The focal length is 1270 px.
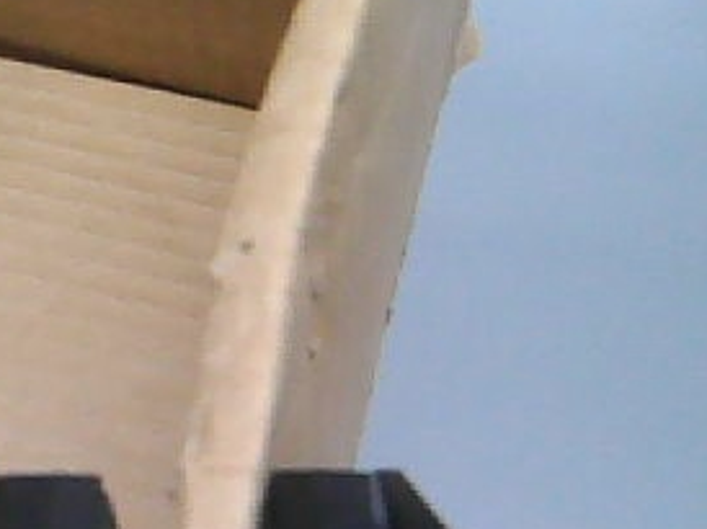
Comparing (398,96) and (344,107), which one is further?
(398,96)

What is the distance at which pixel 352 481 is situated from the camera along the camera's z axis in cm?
10.2

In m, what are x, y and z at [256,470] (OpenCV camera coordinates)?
(-0.007, 0.015, 0.095)

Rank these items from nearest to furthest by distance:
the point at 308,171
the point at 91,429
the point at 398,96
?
the point at 308,171, the point at 398,96, the point at 91,429

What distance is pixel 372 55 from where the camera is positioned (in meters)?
0.116

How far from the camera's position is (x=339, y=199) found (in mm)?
114

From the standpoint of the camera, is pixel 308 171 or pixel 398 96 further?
pixel 398 96

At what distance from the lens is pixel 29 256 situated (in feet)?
1.027

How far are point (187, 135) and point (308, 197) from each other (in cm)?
23.6

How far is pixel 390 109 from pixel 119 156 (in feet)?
0.660

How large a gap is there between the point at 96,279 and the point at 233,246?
8.63 inches

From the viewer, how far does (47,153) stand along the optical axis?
325mm

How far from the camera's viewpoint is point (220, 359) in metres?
0.097

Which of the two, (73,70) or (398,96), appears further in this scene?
(73,70)

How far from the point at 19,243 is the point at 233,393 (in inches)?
9.05

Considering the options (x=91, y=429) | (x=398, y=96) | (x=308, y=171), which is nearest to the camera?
(x=308, y=171)

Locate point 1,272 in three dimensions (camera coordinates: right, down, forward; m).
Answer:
(-0.088, 0.002, 0.311)

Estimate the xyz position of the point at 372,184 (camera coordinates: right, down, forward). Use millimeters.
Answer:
(2, -8, 135)

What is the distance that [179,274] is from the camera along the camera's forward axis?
0.315 metres

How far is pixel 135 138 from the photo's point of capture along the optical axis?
32.9 centimetres

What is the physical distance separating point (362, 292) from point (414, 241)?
0.223 m

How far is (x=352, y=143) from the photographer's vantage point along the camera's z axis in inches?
4.50

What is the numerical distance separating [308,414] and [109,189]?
214 mm
